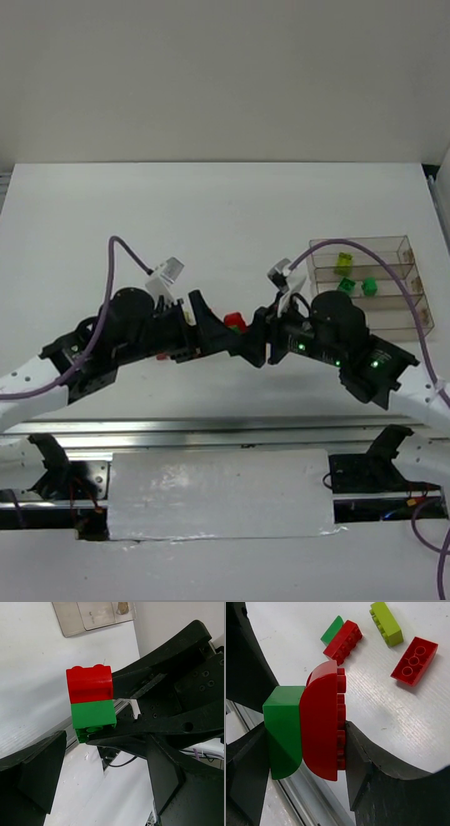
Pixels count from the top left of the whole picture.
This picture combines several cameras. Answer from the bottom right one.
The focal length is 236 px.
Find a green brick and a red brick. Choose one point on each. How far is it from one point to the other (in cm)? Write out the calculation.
Green brick: pixel (283, 729), depth ≈ 12.3 cm
Red brick: pixel (324, 721), depth ≈ 12.1 cm
Offset across the image ≈ 2.2 cm
Depth offset = 12.3 - 12.1 = 0.2 cm
Straight-line distance = √(offset across the image² + depth offset²) = √(2.2² + 0.2²) = 2.2 cm
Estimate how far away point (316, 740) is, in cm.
12.5
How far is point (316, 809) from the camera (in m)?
0.33
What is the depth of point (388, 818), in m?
0.06
